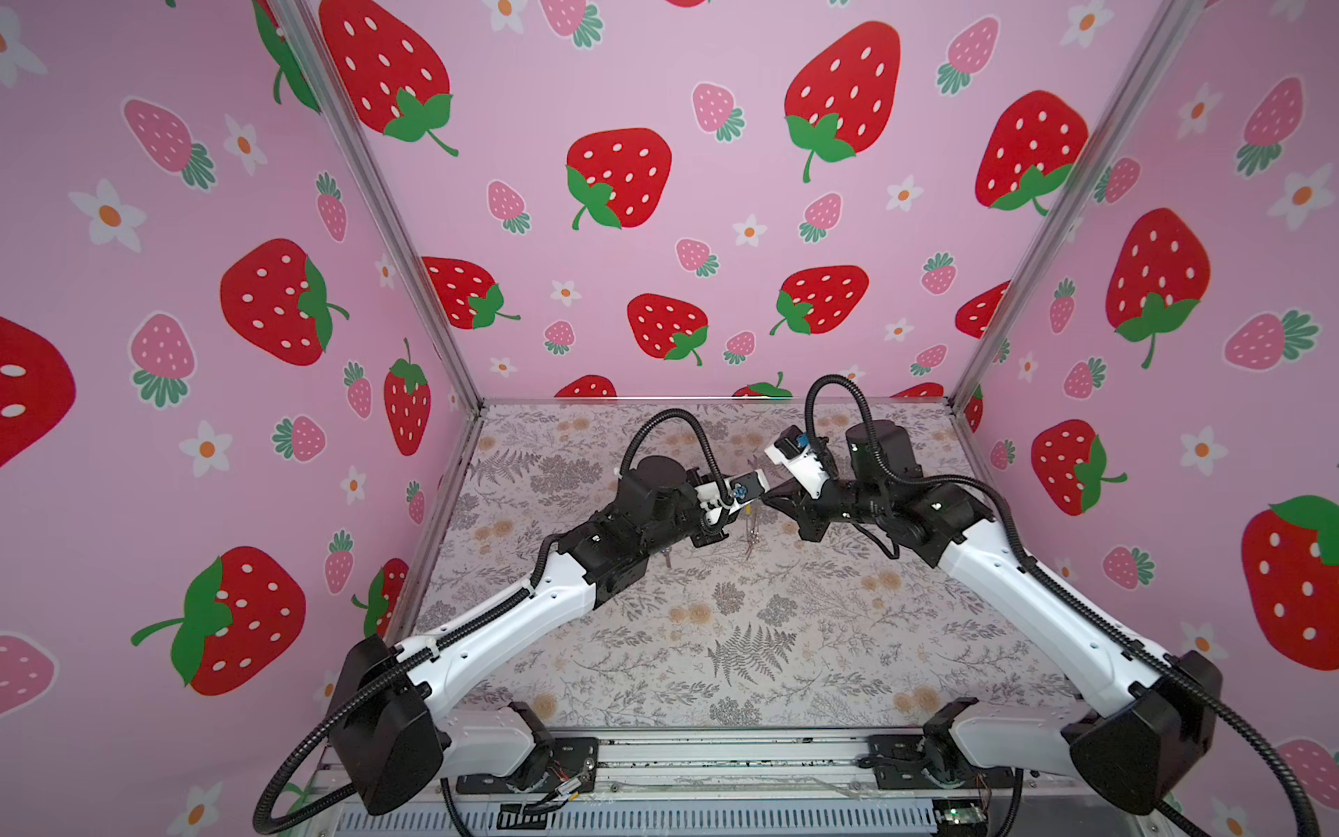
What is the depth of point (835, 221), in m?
0.95
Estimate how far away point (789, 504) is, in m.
0.73
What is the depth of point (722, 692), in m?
0.83
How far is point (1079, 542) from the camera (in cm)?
89.0
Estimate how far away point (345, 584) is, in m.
0.82
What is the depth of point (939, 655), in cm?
86.3
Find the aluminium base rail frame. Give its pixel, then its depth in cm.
(747, 782), 74.5 cm
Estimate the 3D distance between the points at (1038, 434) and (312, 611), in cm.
128.3
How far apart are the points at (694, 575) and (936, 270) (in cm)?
77.1
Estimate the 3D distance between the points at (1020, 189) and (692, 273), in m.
0.60
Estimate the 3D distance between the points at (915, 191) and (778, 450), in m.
0.60
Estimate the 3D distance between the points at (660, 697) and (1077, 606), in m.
0.60
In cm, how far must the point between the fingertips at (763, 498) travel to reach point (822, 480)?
11.0
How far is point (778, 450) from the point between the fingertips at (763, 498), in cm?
11.9
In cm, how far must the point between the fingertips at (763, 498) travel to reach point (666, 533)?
19.3
